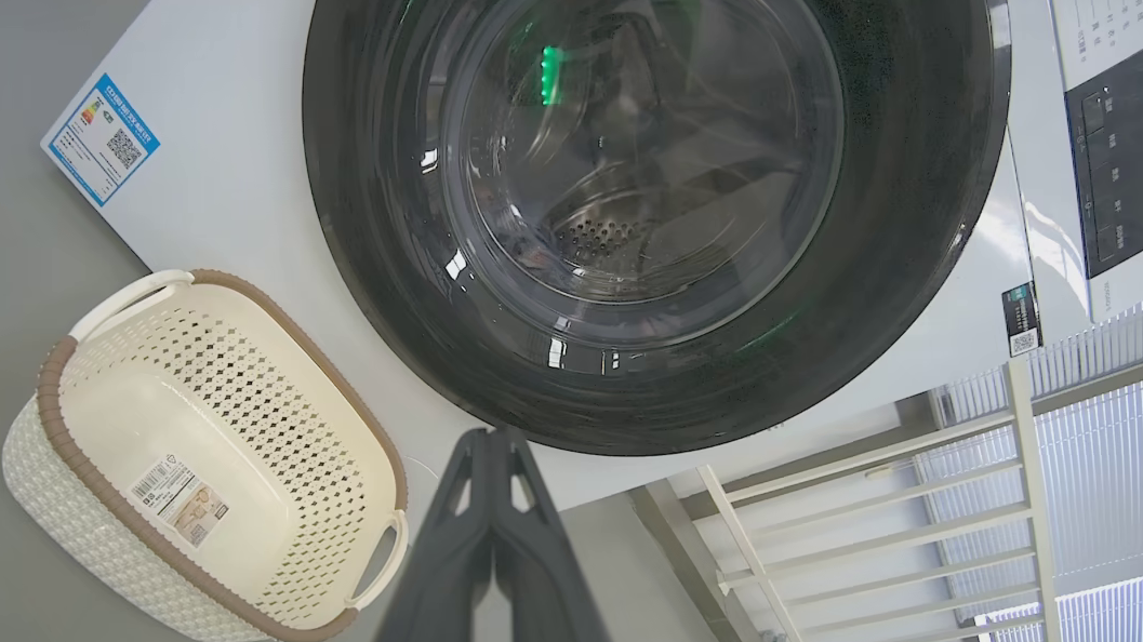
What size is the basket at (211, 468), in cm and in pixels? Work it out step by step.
Actual span: about 27.4 cm
Edge pixels: (72, 329), (357, 613)
Span in the image = sqrt((357 - 72)^2 + (613 - 329)^2) = 402 px
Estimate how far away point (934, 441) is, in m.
1.250
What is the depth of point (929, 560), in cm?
139.0
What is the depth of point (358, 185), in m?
0.385
